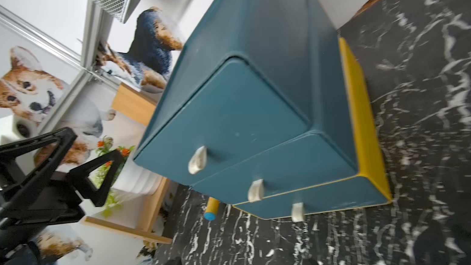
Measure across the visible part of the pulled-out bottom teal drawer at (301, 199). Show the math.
True size ≈ 18.2 cm
Opposite edges: (237, 208), (377, 189)
Size in pixels = √((377 − 237)² + (208 − 189)²) = 141 px
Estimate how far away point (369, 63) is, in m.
0.318
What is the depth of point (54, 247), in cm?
55.8
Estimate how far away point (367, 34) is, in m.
0.346
